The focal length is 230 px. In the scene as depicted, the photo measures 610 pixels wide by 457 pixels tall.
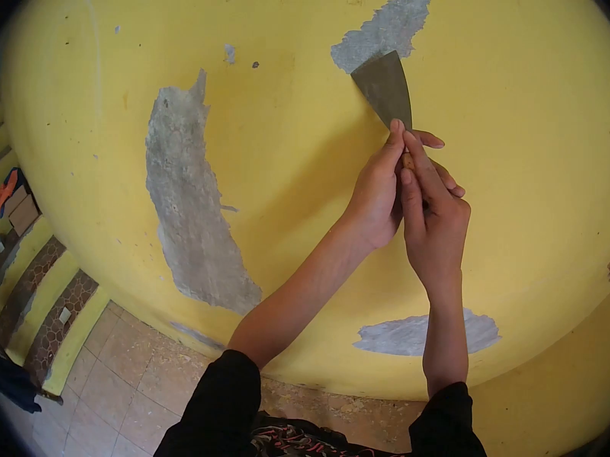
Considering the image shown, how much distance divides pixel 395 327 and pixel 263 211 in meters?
0.456

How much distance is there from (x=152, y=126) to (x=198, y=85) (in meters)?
0.130

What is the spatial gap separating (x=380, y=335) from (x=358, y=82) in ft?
2.005

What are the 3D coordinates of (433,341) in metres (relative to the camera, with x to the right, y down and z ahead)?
(0.175, 0.156, 0.258)

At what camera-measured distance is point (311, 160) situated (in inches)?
12.19

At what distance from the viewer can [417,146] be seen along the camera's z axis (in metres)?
0.191

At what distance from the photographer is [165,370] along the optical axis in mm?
1125

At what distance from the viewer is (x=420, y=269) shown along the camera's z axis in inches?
8.39

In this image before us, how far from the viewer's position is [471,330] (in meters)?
0.500

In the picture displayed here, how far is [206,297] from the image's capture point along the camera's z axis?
656 mm

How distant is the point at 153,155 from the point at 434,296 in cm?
49.1

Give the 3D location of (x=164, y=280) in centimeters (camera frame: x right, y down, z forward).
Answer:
(-48.3, 18.0, 68.6)

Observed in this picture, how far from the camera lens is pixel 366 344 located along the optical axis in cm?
64.3

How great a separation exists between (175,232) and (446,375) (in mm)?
611

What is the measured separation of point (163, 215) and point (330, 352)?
0.670 m

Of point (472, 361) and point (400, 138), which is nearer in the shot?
point (400, 138)

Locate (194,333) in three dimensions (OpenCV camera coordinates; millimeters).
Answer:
(-544, 516, 973)

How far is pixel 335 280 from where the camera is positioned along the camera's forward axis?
251 mm

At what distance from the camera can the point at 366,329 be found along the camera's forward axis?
57.9 centimetres
